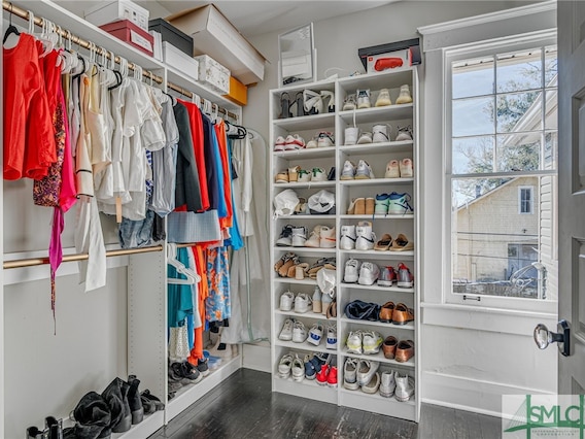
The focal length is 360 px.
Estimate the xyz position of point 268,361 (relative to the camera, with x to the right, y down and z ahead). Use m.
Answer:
(-0.19, 1.10, 2.75)

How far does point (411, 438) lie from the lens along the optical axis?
193 cm

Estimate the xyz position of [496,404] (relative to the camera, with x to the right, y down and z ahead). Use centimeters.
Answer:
(121, 110, 217)

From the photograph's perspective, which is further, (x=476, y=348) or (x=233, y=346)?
(x=233, y=346)

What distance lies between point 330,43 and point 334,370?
2288 mm

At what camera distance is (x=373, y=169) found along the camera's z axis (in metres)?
2.51

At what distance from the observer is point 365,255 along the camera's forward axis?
98.6 inches

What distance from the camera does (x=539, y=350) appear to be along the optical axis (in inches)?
82.9

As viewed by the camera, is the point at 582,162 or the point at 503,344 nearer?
the point at 582,162

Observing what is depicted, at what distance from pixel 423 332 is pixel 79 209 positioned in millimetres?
2128

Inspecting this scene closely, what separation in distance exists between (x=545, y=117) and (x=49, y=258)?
266 cm

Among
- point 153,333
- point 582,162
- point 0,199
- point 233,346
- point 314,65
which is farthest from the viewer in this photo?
point 233,346

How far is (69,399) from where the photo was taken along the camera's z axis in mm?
1838

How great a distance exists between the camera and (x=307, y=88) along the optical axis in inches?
95.4

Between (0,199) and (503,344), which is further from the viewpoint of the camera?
(503,344)

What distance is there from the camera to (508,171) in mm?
2218

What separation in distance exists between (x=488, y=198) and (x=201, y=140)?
178cm

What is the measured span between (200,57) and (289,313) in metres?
1.78

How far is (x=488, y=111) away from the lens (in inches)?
89.3

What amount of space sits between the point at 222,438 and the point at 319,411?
0.61m

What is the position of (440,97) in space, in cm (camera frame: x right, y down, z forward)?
(93, -77, 230)

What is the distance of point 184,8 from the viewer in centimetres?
246

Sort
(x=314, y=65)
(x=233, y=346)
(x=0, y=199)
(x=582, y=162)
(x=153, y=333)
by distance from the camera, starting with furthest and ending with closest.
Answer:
(x=233, y=346) > (x=314, y=65) > (x=153, y=333) > (x=0, y=199) > (x=582, y=162)
